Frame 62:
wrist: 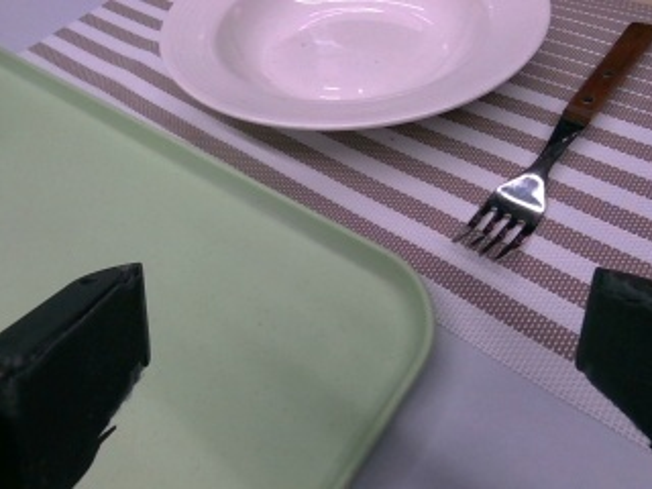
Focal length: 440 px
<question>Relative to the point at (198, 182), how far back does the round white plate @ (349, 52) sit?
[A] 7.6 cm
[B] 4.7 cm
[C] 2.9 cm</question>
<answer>[B]</answer>
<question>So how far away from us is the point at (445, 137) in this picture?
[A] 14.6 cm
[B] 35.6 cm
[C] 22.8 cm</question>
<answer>[C]</answer>
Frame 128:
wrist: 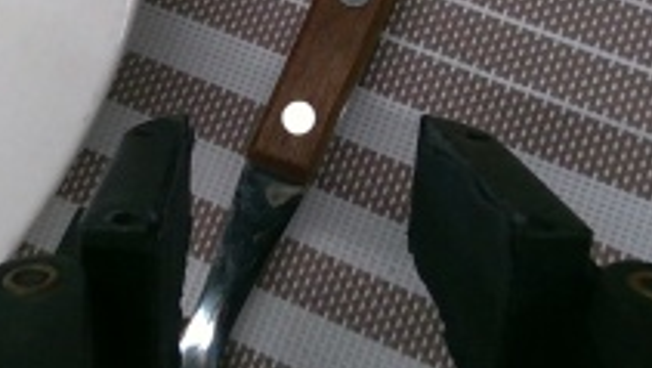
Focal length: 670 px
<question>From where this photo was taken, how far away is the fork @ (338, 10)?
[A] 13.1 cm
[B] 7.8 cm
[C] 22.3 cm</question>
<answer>[A]</answer>
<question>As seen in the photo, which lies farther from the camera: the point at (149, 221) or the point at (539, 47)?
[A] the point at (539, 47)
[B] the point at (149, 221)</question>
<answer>[A]</answer>
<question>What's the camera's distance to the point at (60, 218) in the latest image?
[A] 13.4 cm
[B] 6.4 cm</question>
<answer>[A]</answer>
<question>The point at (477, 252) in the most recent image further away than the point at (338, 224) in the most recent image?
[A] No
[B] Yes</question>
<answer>[A]</answer>
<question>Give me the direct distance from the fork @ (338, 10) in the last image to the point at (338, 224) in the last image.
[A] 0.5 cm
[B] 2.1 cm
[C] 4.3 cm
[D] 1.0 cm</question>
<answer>[C]</answer>
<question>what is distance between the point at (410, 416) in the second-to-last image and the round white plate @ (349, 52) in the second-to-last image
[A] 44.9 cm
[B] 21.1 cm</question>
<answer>[B]</answer>
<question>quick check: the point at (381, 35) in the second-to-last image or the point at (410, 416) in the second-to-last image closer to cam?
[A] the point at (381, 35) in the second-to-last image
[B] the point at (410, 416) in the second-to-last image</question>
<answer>[B]</answer>
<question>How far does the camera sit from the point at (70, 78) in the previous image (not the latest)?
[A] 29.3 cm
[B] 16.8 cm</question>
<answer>[A]</answer>
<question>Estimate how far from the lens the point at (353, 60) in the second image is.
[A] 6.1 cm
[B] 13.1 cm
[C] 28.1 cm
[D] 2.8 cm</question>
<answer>[B]</answer>
